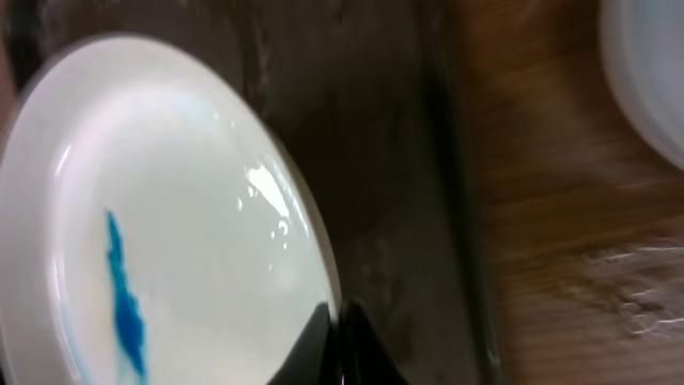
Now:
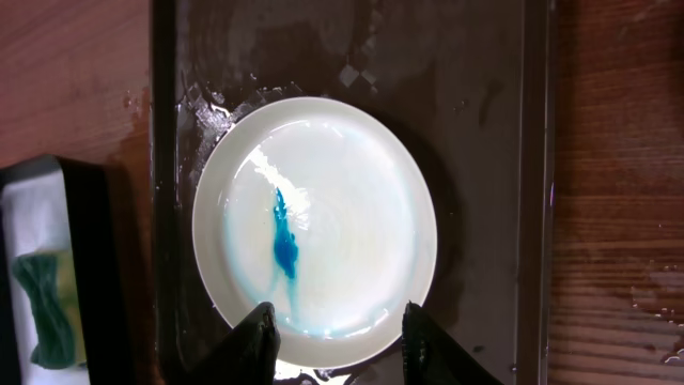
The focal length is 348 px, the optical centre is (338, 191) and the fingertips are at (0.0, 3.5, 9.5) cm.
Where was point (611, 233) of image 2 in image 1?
[540, 237]
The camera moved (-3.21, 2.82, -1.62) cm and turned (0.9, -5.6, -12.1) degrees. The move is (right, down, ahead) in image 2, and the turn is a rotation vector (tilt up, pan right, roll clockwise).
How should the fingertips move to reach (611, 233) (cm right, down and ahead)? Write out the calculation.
In image 1: (540, 237)
Lens distortion: small
Corrected for the turn = (540, 237) rotated by (-0.9, 5.6, 12.1) degrees = (573, 294)
Shift in y = 294 - 233 = 61 px
Pixels from centre = 294 - 191 = 103 px
Depth = (focal length * move down - pixels from centre * move ahead) / shift = (348 * 2.82 - 103 * (-1.62)) / 61 = (981.36 - (-166.86)) / 61 = 1148.22 / 61 = 18.8 cm
Right of the camera ≈ 14.9 cm
Down from the camera ≈ 2.3 cm
From the fingertips = (right, down, depth) - fingertips = (14.9, 2.3, 18.8) - (0.0, 3.5, 9.5) = (14.9, -1.2, 9.3) cm
Between the fingers? no
